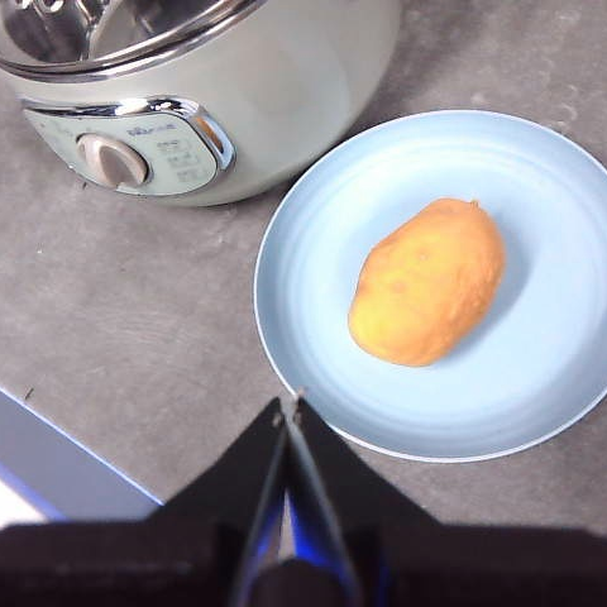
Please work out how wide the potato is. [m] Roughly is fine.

0.06 m

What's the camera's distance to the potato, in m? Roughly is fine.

0.27 m

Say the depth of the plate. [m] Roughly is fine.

0.29 m

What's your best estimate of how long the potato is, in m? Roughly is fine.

0.09 m

